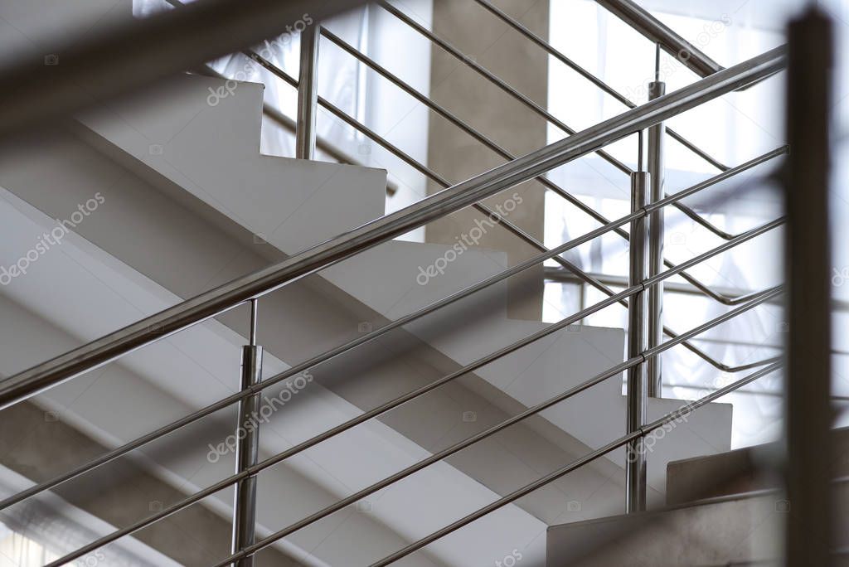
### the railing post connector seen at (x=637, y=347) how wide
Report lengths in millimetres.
43 mm.

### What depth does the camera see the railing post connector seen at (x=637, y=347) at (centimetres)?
326.6 cm.

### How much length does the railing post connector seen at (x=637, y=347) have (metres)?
0.800 m.

